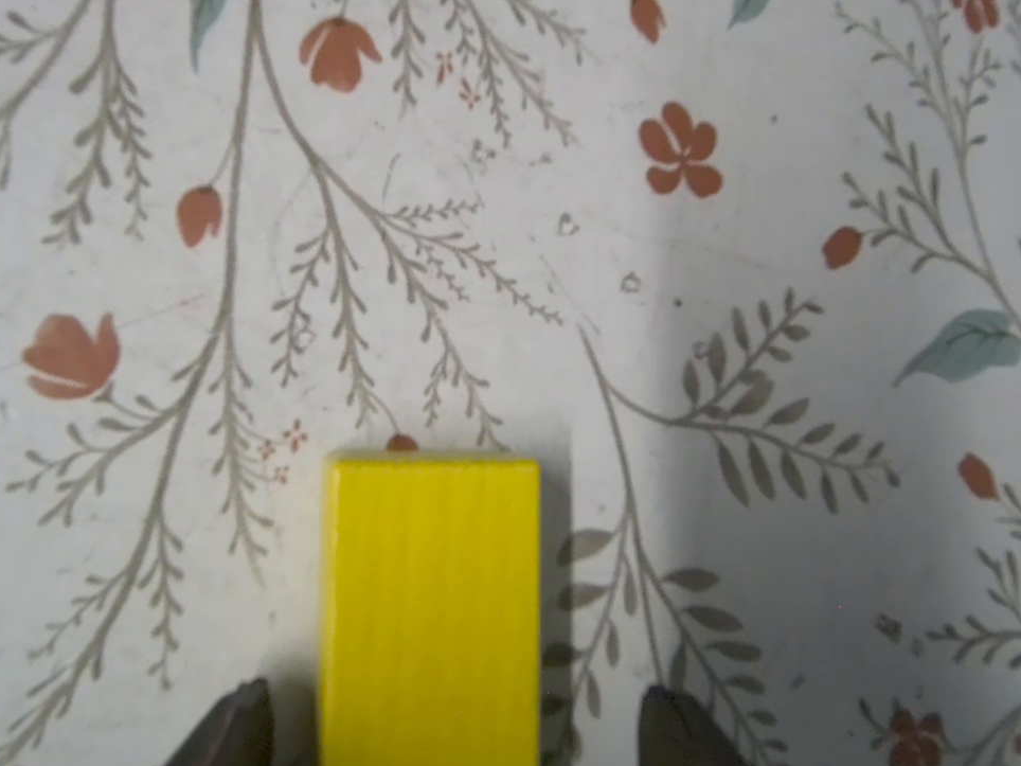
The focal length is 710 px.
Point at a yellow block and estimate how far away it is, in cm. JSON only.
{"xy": [429, 622], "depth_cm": 8.8}
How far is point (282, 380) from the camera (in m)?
0.10
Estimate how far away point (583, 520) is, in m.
0.12
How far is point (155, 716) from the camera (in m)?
0.10
